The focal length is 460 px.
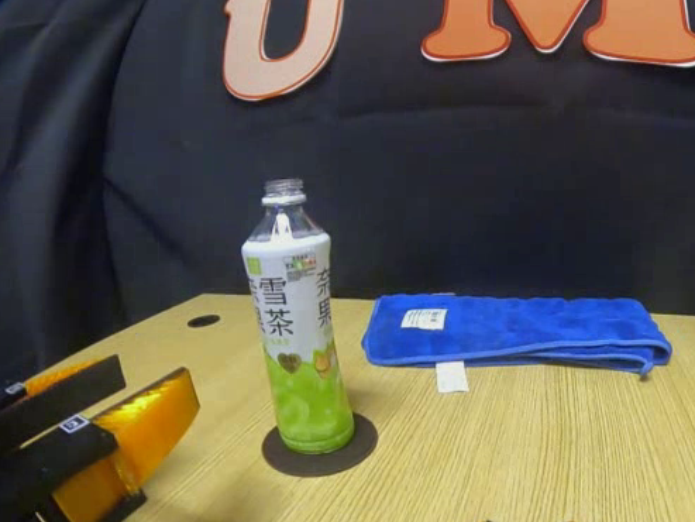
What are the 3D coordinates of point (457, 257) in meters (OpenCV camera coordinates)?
(0.147, -0.008, 0.617)

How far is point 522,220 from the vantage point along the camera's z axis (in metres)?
0.558

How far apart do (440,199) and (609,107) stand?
25.1cm

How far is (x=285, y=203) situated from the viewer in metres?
0.276

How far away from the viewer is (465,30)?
512 millimetres

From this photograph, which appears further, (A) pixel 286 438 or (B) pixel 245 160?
(B) pixel 245 160

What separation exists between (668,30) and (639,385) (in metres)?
0.465

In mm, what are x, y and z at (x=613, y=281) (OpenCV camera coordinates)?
(334, 18, 522)

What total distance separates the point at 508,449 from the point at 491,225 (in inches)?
14.70

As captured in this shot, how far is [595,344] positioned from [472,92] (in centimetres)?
37.5

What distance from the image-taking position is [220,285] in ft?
2.796

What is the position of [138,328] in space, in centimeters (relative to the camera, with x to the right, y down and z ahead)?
(-36.4, 9.9, 73.0)

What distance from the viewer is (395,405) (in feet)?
1.195

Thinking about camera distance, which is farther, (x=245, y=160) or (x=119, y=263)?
(x=119, y=263)

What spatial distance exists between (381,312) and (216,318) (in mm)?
286

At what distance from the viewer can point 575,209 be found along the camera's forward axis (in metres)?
0.520

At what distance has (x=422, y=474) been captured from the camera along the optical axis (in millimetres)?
259

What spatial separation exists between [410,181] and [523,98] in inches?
7.48

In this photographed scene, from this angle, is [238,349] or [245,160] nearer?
[238,349]

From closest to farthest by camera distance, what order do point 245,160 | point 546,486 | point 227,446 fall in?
point 546,486
point 227,446
point 245,160

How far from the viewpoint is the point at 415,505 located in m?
0.228

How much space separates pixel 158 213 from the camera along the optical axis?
2.863ft

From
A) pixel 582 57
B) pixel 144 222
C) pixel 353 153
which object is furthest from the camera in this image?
pixel 144 222
